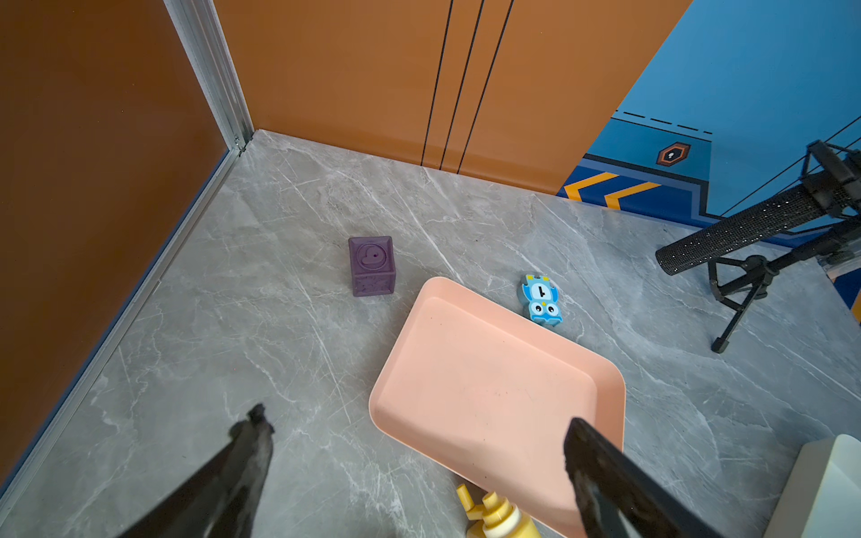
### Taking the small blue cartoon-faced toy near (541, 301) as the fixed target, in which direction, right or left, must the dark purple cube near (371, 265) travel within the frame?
Right.

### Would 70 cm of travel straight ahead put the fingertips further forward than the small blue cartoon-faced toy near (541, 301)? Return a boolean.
True

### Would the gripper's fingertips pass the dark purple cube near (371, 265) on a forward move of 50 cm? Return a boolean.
True

